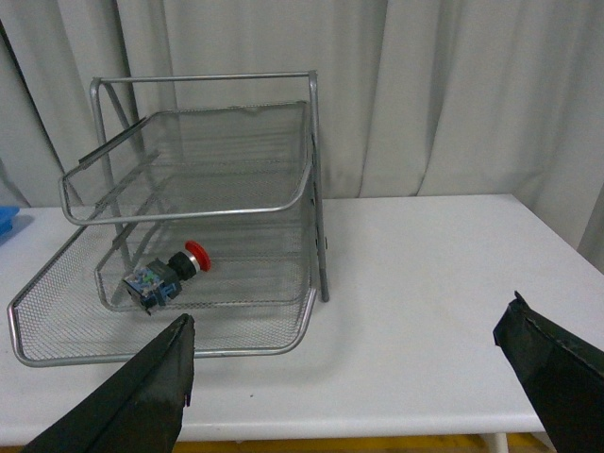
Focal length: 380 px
> Tell me which of the button at (165, 274) and point (411, 278) is more distant from the lens.
Point (411, 278).
> Tell me the distance from the camera to the rack at (318, 227).
17.4 inches.
> distance from camera to point (564, 277)?
20.8 inches.
> Which of point (553, 29) or point (411, 302) is the shorter distance from the camera?
Point (411, 302).
> How far off is point (141, 293) from whoever took this picture?
13.6 inches.
> Give me the range from the camera to point (471, 88).
24.5 inches.
